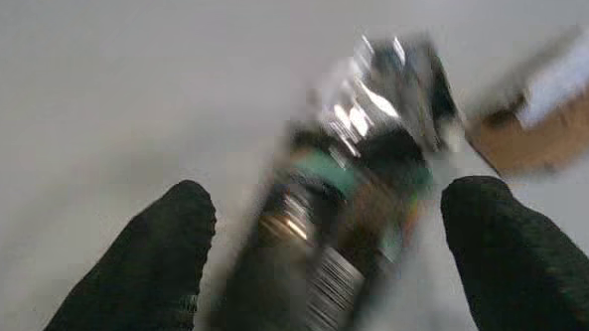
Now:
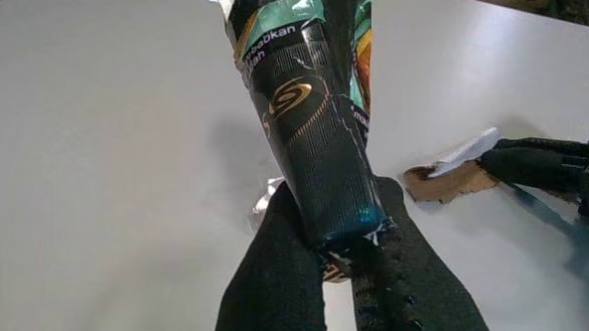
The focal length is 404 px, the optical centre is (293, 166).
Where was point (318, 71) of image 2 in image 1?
moved
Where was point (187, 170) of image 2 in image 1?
out of view
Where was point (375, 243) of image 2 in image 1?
on the gripper
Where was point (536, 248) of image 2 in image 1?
out of view
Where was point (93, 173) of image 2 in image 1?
out of view
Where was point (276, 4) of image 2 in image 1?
moved
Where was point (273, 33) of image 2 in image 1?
moved
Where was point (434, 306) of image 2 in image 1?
on the gripper
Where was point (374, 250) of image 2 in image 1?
on the gripper
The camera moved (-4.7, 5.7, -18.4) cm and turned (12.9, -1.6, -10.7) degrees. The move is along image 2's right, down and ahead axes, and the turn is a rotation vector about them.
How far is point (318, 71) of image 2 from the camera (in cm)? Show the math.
Match in image 1: it moved, so can't triangulate
Estimated depth ~ 9.0 cm
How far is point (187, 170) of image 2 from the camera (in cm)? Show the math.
Match in image 1: out of view, so can't triangulate
Estimated depth ~ 30.1 cm
